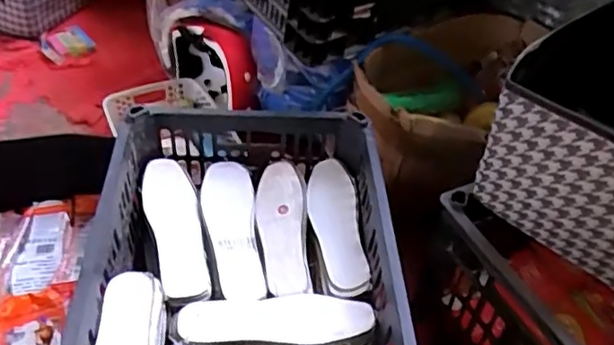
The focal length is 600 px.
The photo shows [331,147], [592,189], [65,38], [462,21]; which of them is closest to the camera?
[592,189]

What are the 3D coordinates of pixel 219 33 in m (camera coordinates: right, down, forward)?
(-0.169, -0.268, 1.166)

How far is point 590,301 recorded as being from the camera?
35.08 inches

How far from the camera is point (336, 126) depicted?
0.852 meters

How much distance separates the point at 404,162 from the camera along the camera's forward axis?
2.986 ft

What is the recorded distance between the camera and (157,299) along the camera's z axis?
70.1 cm

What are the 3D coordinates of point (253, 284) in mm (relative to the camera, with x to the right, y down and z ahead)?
(-66, 138, 746)

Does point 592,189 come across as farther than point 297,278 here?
No

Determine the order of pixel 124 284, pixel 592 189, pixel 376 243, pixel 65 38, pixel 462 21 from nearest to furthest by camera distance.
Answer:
pixel 592 189, pixel 124 284, pixel 376 243, pixel 462 21, pixel 65 38

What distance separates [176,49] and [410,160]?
0.567 metres

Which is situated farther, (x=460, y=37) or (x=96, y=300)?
(x=460, y=37)

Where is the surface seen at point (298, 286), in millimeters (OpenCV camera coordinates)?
(-11, 143, 757)

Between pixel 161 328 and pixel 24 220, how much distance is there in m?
0.425

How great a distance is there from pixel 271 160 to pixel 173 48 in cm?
44.9

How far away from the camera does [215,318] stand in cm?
70.2

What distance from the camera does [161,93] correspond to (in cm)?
122.1

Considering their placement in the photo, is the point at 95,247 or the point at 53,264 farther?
the point at 53,264

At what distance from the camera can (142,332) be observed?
25.86 inches

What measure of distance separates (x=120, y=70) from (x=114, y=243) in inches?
28.40

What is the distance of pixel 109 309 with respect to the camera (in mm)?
662

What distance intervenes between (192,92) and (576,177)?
31.60 inches

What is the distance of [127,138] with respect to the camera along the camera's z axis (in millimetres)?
811

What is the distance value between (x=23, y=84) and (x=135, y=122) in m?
0.697
